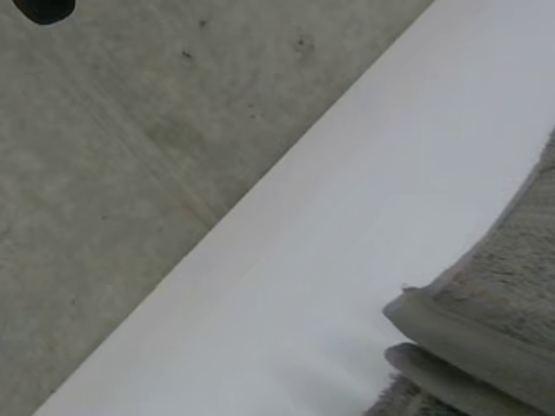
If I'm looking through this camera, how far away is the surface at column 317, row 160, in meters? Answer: 0.639 m
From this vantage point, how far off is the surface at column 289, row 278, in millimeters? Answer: 502 mm
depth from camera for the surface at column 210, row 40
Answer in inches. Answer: 27.3 in
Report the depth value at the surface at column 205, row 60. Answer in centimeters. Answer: 69.1 cm
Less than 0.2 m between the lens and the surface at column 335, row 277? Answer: nope
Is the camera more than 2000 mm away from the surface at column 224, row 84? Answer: nope
